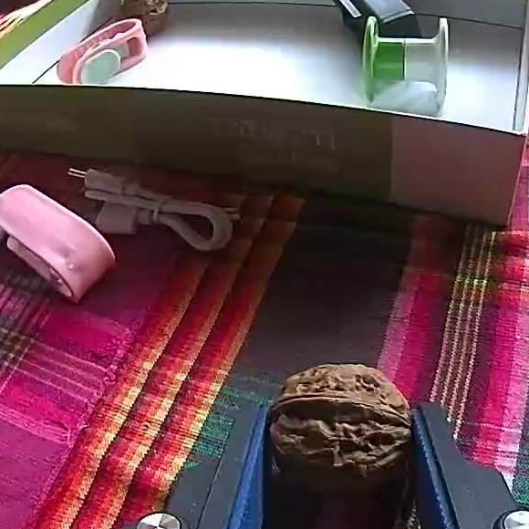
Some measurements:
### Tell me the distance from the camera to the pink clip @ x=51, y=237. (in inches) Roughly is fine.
6 inches

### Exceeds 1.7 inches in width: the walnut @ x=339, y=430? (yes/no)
no

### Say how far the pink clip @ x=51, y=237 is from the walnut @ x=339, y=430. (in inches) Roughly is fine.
4 inches

